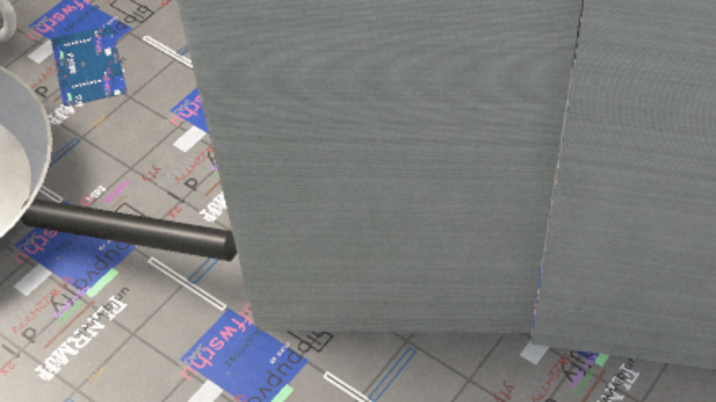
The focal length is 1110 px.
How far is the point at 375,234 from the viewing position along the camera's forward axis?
728 millimetres

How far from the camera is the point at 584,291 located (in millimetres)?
743

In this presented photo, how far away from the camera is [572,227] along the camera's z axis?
0.689 meters

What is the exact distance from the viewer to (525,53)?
58.7cm
